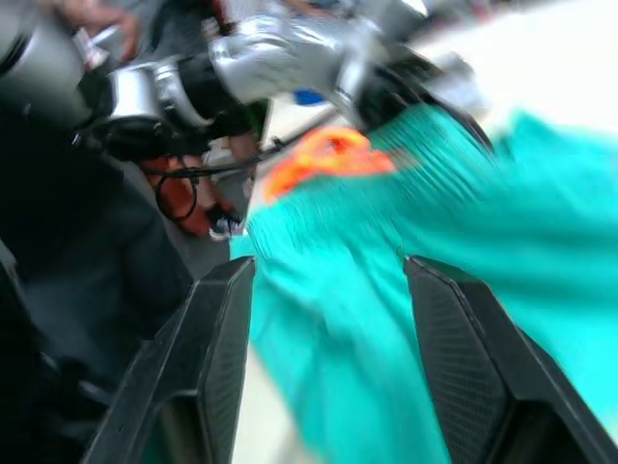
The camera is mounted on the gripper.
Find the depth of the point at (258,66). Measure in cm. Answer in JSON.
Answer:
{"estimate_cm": 28.2}
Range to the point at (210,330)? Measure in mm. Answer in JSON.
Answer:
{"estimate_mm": 64}
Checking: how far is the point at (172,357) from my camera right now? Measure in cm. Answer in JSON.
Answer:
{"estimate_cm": 6.1}
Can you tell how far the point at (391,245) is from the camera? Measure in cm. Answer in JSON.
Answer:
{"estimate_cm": 19.7}
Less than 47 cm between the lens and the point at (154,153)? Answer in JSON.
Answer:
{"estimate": true}
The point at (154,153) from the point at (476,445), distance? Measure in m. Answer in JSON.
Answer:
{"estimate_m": 0.318}
